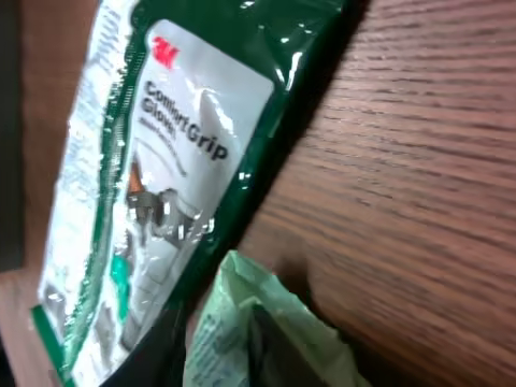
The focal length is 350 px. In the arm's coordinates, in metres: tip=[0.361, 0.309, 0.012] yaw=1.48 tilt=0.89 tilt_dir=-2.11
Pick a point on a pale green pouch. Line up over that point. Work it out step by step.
Pale green pouch: at (247, 286)
Spot straight below the gripper: (221, 318)
Gap right in the image ≈ 0.003 m
Gap up in the image ≈ 0.009 m
Image right, in the arm's axes = (cos(yaw), sin(yaw)) = (cos(1.48), sin(1.48)) = (0.091, 0.996)
Image up, in the arm's axes = (-sin(yaw), cos(yaw)) = (-0.996, 0.091)
Move = gap right × image right + gap up × image up = 0.003 × (0.091, 0.996) + 0.009 × (-0.996, 0.091) = (-0.009, 0.004) m
Goal = tip + move = (0.361, 0.309) + (-0.009, 0.004) = (0.352, 0.313) m
Distance to move = √((-0.009)² + 0.004²) = 0.010 m
Already lined up (within 0.02 m)? 0.010 < 0.02, so yes
